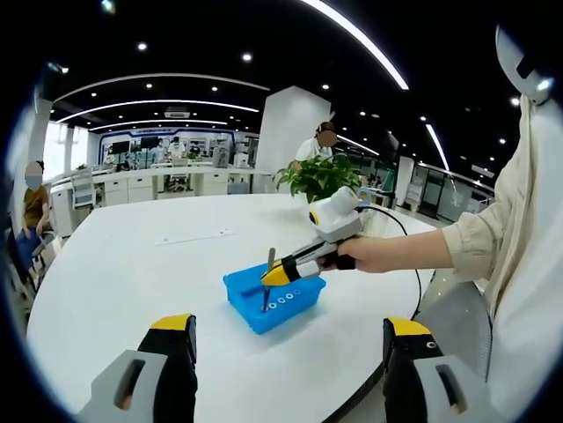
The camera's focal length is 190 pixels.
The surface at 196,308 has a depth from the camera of 11.4 in.
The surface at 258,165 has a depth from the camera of 138.0 in.
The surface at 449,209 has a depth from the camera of 149.3 in.
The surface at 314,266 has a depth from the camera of 10.4 in.
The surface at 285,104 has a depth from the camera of 106.5 in.
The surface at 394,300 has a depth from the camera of 15.3 in.
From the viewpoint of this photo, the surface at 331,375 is 8.1 in away.
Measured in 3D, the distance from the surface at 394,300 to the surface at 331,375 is 10.7 in.
